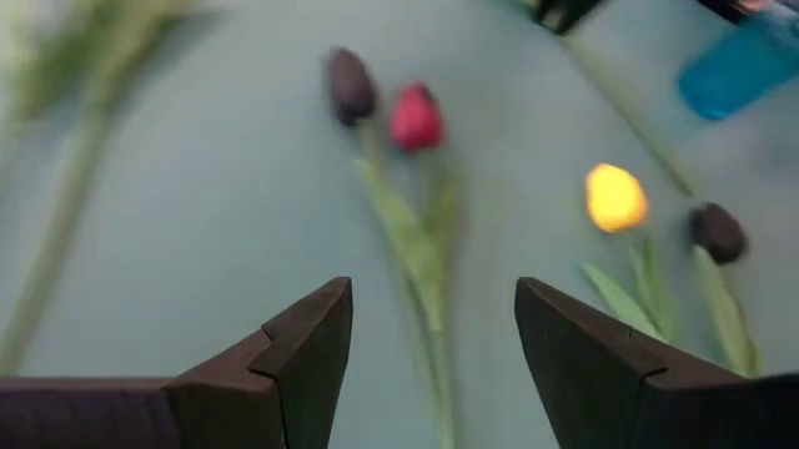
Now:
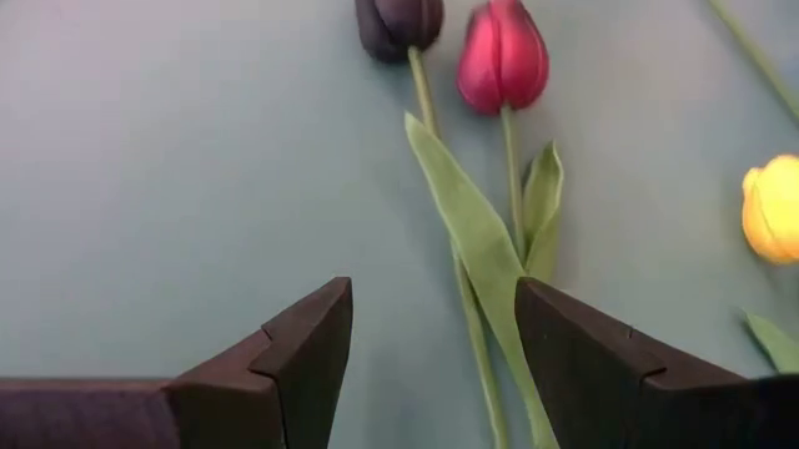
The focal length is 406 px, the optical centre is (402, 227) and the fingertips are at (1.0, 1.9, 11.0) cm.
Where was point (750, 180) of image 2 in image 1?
[588, 180]
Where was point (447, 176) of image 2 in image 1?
[384, 195]
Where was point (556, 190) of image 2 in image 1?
[453, 195]
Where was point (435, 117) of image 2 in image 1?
[377, 157]
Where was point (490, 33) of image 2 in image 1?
[406, 106]
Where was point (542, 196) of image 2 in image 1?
[445, 198]
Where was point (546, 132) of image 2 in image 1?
[451, 157]
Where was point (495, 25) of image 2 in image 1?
[409, 102]
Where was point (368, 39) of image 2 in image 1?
[334, 111]
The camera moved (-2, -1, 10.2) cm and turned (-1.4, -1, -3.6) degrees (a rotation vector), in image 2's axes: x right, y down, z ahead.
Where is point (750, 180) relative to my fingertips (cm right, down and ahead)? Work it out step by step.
In image 1: (588, 180)
Lens distortion: small
Without the rotation = (588, 180) rotated by (1.4, 1, 3.6) degrees = (600, 182)
Disparity in x = 600 - 750 = -150 px
Pixels from centre = 600 - 402 = 198 px
Depth = (focal length * move right - pixels from centre * move ahead) / disparity = (406 * (-2) - 198 * 10.2) / (-150) = (-812 - 2019.6) / (-150) = -2831.6 / (-150) = 18.9 cm
Right of the camera: about 16.5 cm
Down from the camera: about -2.3 cm
From the fingertips = (right, down, depth) - fingertips = (16.5, -2.3, 18.9) - (1.0, 1.9, 11.0) = (15.5, -4.2, 7.9) cm
Would closing now pinch that exact spot? no
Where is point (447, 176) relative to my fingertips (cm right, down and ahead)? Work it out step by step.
In image 1: (384, 195)
Lens distortion: small
Without the rotation = (384, 195) rotated by (1.4, 1, 3.6) degrees = (393, 184)
Disparity in x = 393 - 447 = -54 px
Pixels from centre = 393 - 402 = -9 px
Depth = (focal length * move right - pixels from centre * move ahead) / disparity = (406 * (-2) - (-9) * 10.2) / (-54) = (-812 - (-91.8)) / (-54) = -720.2 / (-54) = 13.3 cm
Right of the camera = (x - centre x) * depth / focal length = (447 - 402) * 13.3 / 406 = 1.5 cm
Down from the camera = (y - centre y) * depth / focal length = (176 - 227) * 13.3 / 406 = -1.7 cm
From the fingertips = (right, down, depth) - fingertips = (1.5, -1.7, 13.3) - (1.0, 1.9, 11.0) = (0.5, -3.6, 2.3) cm
Would closing now pinch that exact spot? no
